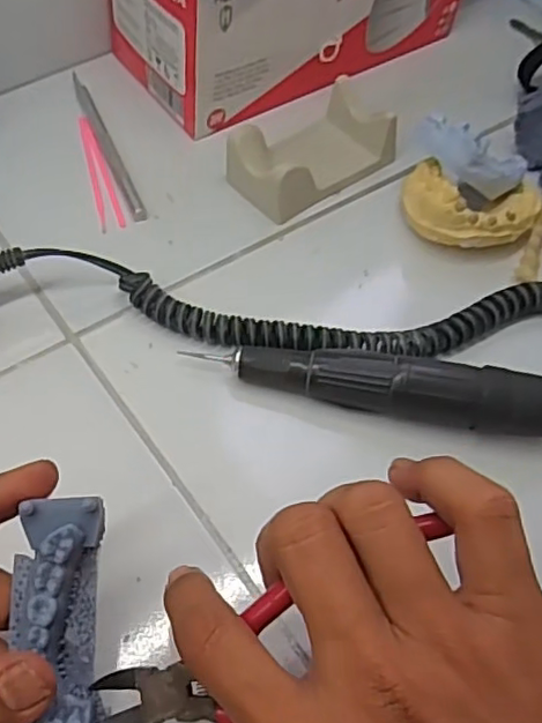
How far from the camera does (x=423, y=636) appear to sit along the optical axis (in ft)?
0.619

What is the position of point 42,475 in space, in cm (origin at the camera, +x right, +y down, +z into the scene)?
(-7.9, 3.9, 23.0)

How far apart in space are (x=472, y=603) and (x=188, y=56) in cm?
32.5

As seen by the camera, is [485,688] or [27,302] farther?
[27,302]

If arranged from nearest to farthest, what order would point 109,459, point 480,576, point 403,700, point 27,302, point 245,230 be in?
1. point 403,700
2. point 480,576
3. point 109,459
4. point 27,302
5. point 245,230

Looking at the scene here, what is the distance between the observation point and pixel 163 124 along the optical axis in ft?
1.455

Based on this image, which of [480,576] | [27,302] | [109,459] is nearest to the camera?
[480,576]

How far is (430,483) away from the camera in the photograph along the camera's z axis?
0.221 meters

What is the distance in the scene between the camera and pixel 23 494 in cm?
22.2

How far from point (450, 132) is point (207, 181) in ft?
0.426

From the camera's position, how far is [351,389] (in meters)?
0.325

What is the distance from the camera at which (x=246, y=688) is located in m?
0.190

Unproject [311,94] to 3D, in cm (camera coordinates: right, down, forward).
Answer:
(2.0, -15.4, 45.3)

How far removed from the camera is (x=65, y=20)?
461 millimetres

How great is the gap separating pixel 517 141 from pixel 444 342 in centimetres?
15.5

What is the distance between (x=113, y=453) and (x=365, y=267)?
0.171m

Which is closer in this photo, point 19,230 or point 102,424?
point 102,424

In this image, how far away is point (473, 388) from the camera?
1.046ft

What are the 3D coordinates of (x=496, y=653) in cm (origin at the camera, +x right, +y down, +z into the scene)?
(6.0, 7.9, 18.5)

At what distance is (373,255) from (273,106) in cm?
12.0

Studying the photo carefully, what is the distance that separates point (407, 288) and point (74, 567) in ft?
0.770

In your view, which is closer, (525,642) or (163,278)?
(525,642)

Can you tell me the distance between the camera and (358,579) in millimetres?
199
